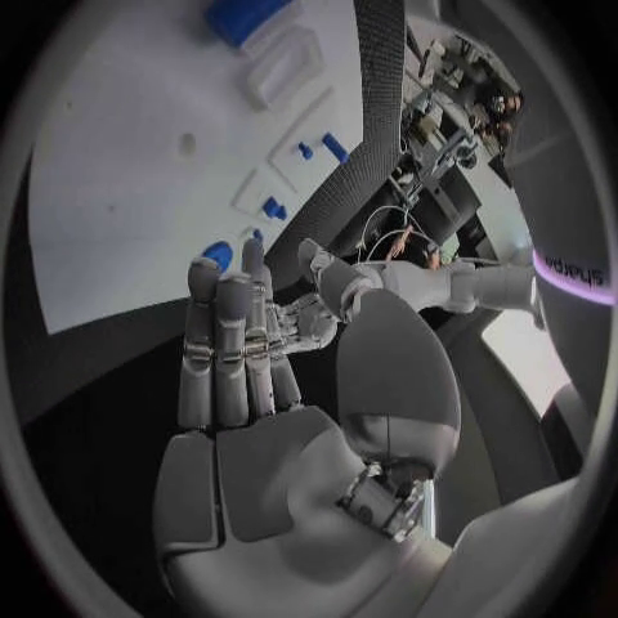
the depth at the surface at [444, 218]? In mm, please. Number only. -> 880
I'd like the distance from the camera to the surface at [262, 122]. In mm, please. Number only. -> 135
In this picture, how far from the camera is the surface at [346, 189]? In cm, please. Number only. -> 42.1
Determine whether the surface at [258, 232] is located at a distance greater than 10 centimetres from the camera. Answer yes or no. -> yes
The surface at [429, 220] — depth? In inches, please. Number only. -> 37.3
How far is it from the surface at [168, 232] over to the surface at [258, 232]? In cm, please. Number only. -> 13.9
